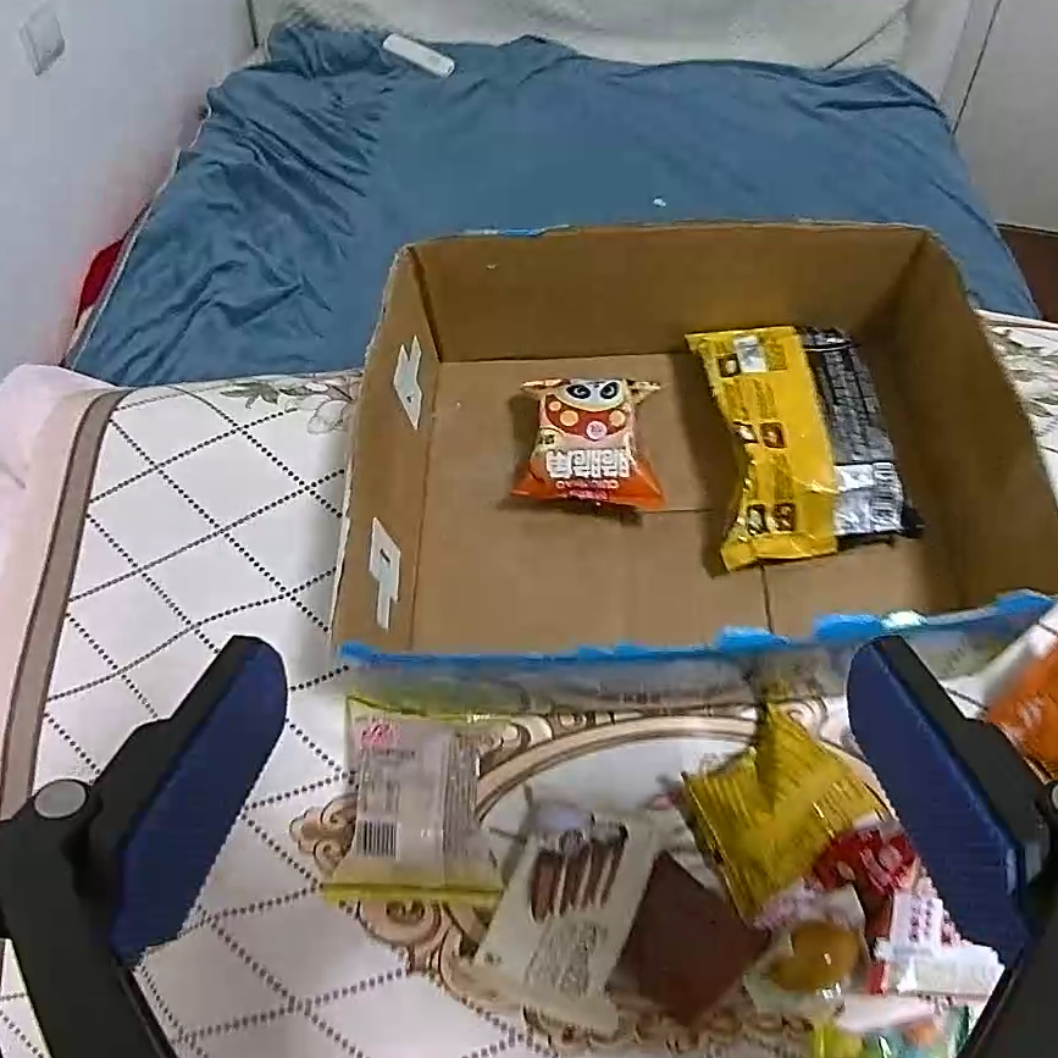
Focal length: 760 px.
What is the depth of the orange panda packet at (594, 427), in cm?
44.1
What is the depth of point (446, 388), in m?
0.50
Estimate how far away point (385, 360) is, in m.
0.40
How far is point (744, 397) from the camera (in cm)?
43.2
